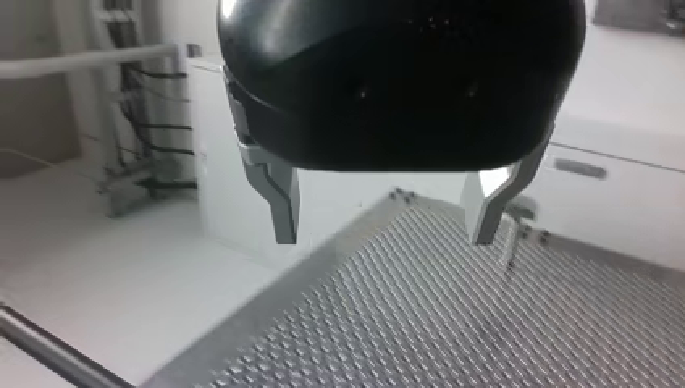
measured depth of point (x=538, y=353) = 1.9 ft
closest between point (x=359, y=209) and point (x=44, y=42) = Point (x=359, y=209)
viewer distance to point (x=595, y=219) = 4.0 ft
sensor-to-point (x=8, y=34) distance = 6.6 ft
